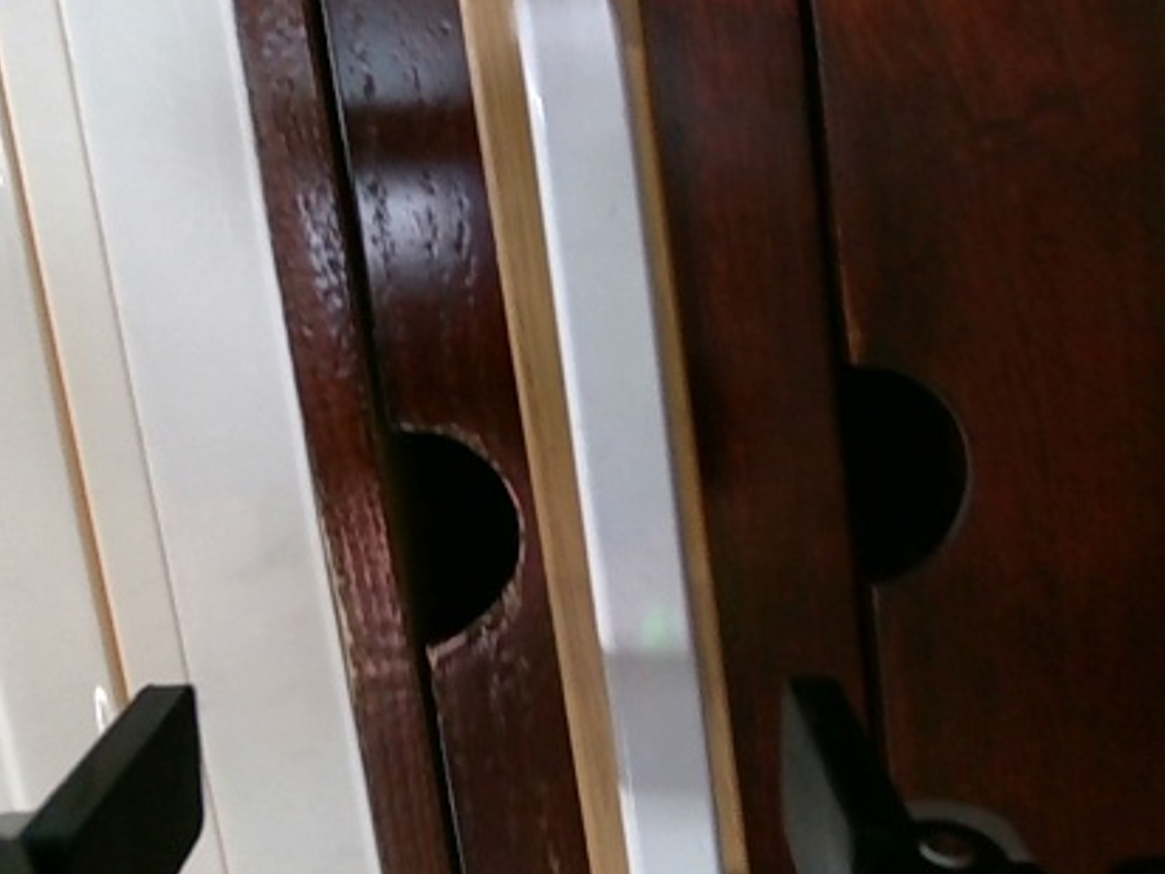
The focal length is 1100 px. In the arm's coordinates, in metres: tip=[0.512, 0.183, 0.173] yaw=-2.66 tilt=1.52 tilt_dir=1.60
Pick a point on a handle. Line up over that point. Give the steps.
Handle: pixel (610, 460)
Spot straight below the gripper: (625, 632)
Offset right in the image ≈ -0.024 m
Offset up in the image ≈ 0.012 m
Image right, in the arm's axes = (cos(yaw), sin(yaw)) = (cos(-2.66), sin(-2.66)) = (-0.886, -0.463)
Image up, in the arm's axes = (-sin(yaw), cos(yaw)) = (0.463, -0.886)
Move = offset right × image right + offset up × image up = -0.024 × (-0.886, -0.463) + 0.012 × (0.463, -0.886) = (0.027, 0.000) m
Goal = tip + move = (0.512, 0.183) + (0.027, 0.000) = (0.539, 0.183) m
Distance to move = √(0.027² + 0.000²) = 0.027 m
Lined up to begin with (within 0.02 m)? 0.027 ≥ 0.02, so no
